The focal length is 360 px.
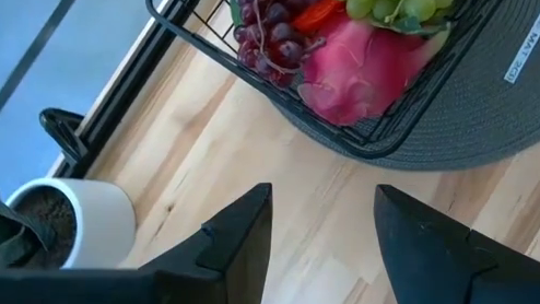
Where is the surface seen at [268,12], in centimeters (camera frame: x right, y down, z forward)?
(-0.1, -10.6, 26.7)

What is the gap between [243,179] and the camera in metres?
0.365

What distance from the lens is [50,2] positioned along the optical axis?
1.803 metres

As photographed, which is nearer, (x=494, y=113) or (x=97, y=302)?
(x=97, y=302)

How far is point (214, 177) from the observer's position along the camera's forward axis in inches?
14.75

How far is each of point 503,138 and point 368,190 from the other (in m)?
0.127

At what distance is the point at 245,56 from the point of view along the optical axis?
27.2 centimetres

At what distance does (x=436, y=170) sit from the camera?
1.014ft

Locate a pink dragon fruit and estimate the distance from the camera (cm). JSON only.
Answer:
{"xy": [366, 65], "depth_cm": 25.3}

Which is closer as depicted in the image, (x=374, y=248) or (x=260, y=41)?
(x=260, y=41)

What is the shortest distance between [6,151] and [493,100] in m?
2.033

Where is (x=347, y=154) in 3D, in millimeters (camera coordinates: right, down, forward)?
(74, 3, 335)

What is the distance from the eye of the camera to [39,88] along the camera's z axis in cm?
173.7

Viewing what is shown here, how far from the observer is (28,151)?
5.580ft

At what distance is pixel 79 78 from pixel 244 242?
1.861 metres

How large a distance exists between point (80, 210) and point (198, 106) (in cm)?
15.0

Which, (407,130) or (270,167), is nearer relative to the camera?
(407,130)

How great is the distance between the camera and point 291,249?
0.340 metres
